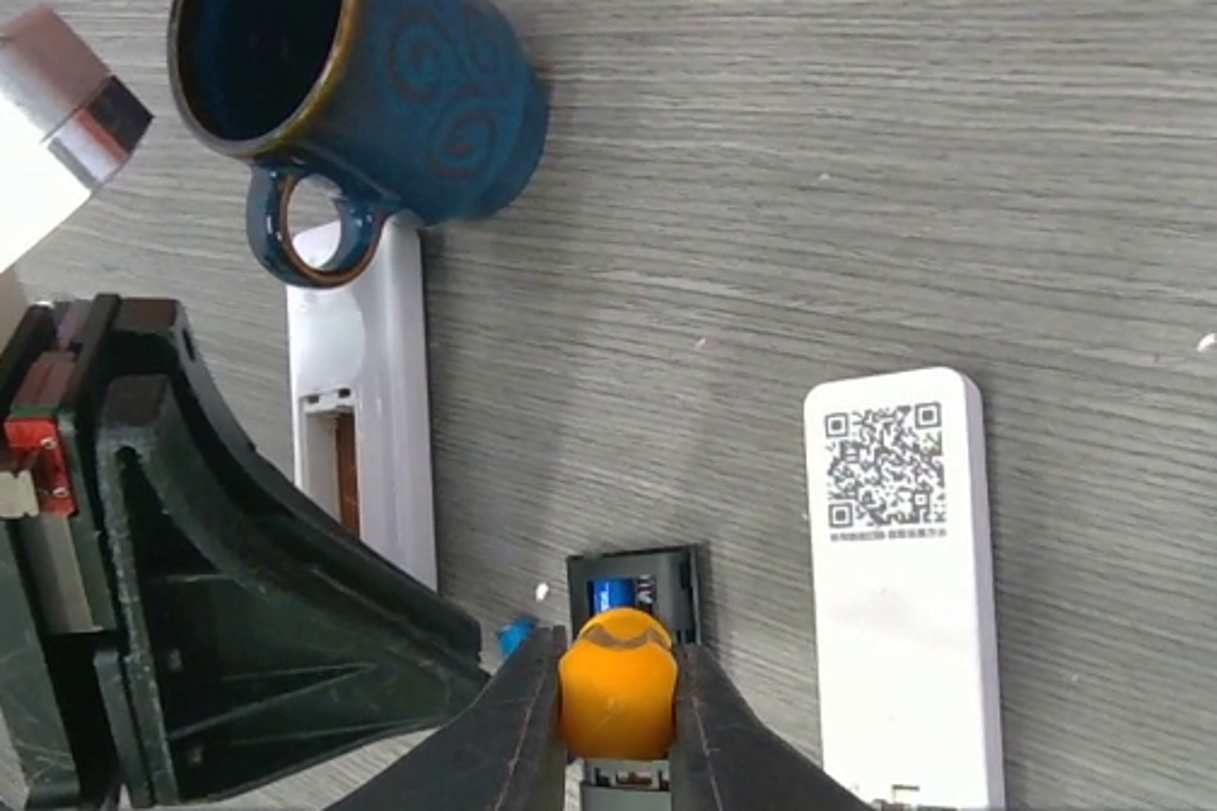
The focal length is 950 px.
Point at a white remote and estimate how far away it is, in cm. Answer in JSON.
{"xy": [892, 440], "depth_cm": 19.9}
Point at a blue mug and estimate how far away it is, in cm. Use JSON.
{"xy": [373, 78], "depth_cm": 20.7}
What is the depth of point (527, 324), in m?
0.272
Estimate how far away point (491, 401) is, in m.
0.280
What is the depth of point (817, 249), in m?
0.228
